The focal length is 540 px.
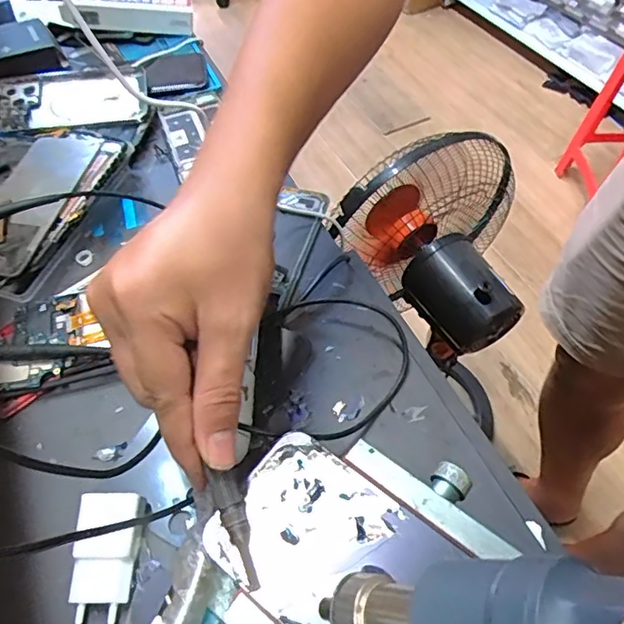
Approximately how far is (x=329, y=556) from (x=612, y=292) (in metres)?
0.467

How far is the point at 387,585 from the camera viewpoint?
0.193 m

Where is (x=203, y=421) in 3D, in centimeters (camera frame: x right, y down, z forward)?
(-5.0, 5.0, 24.7)

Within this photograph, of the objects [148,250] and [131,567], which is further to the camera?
[131,567]

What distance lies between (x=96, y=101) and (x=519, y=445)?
1.009m

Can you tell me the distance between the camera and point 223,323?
0.241m

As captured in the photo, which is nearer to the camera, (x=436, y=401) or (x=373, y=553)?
(x=373, y=553)

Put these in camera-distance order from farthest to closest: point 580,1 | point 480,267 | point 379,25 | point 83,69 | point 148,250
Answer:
point 580,1 → point 480,267 → point 83,69 → point 379,25 → point 148,250

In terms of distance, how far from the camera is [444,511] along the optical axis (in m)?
0.264

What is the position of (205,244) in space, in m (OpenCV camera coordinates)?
(-0.047, -0.030, 0.238)

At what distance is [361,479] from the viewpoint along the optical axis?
0.276m

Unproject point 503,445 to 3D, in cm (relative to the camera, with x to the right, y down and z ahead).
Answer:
(40.4, 28.1, 114.6)

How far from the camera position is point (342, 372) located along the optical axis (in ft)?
1.285

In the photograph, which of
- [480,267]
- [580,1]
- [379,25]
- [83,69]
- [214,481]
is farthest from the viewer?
[580,1]

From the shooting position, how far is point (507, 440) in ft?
3.770

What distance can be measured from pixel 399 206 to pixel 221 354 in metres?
0.613

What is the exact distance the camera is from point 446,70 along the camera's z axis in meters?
1.694

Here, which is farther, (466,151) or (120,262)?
(466,151)

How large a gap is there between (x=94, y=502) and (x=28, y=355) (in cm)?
12.4

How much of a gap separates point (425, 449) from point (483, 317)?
0.388 meters

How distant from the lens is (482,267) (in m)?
0.728

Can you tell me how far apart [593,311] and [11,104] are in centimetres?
67.2

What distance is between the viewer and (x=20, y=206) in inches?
15.01
